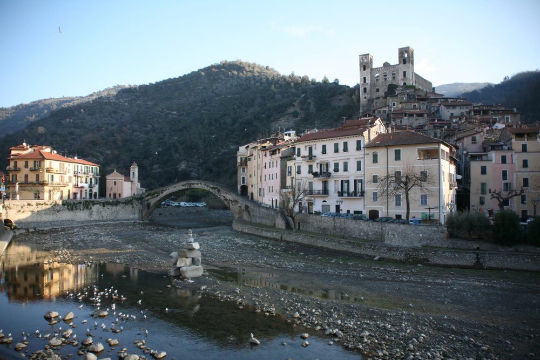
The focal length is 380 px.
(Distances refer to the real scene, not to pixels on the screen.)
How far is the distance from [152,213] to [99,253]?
1529 inches

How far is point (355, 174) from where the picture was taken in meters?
40.3

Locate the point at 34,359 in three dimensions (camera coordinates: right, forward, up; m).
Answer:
(-7.63, 12.44, -5.81)

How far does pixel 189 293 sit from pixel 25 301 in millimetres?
8000

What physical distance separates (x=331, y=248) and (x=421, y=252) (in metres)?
7.72

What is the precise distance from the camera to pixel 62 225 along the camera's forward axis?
55.3m

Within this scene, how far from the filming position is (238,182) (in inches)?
2670

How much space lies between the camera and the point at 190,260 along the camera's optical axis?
2450 cm

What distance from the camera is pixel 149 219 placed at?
69625 millimetres

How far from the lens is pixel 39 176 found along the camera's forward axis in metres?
57.7

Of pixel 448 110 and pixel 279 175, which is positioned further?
pixel 448 110

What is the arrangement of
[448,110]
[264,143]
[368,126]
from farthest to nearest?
[448,110]
[264,143]
[368,126]

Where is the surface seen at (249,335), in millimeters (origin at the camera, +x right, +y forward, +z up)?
(-809, 14945, -6072)

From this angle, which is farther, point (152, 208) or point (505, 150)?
point (152, 208)

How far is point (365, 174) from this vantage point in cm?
3931

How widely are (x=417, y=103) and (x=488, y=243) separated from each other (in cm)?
5436

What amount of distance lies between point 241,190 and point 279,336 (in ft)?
172

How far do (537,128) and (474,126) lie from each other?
18.1 meters

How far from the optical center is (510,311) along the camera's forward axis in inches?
707

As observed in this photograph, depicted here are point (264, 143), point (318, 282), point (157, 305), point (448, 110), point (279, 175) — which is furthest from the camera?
point (448, 110)

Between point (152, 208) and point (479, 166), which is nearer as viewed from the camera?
point (479, 166)

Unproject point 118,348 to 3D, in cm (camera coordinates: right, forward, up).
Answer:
(-537, 1362, -598)

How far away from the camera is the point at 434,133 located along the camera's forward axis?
187 ft
